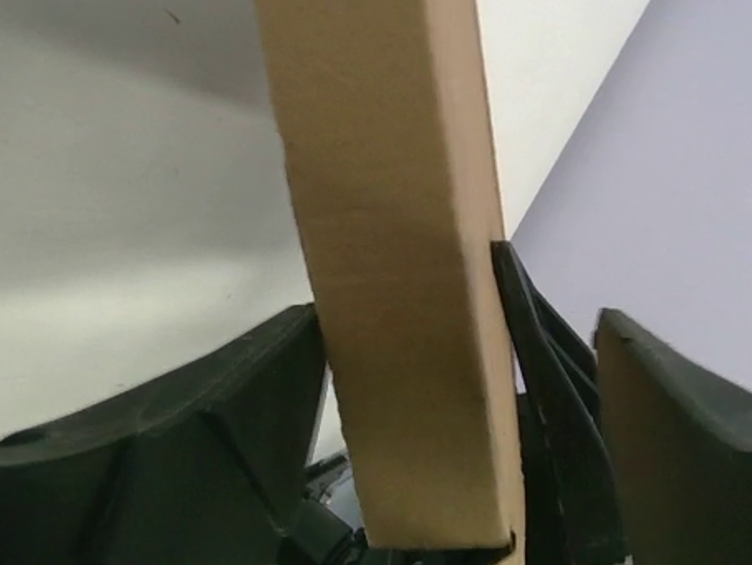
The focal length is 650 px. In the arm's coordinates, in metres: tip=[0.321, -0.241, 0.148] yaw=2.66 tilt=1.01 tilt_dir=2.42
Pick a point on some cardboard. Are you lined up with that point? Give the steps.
Cardboard: at (366, 14)
Spot straight below the gripper: (57, 62)
Gap right in the picture ≈ 0.020 m
Gap up in the picture ≈ 0.058 m
Picture right, in the arm's axes = (cos(yaw), sin(yaw)) = (cos(2.66), sin(2.66)) = (-0.886, 0.463)
Picture up, in the arm's axes = (-sin(yaw), cos(yaw)) = (-0.463, -0.886)
Move = gap right × picture right + gap up × picture up = 0.020 × (-0.886, 0.463) + 0.058 × (-0.463, -0.886) = (-0.045, -0.042) m
Goal = tip + move = (0.321, -0.241) + (-0.045, -0.042) = (0.276, -0.283) m
Distance to move = √((-0.045)² + (-0.042)²) = 0.062 m
Lined up (within 0.02 m)? 0.062 ≥ 0.02, so no
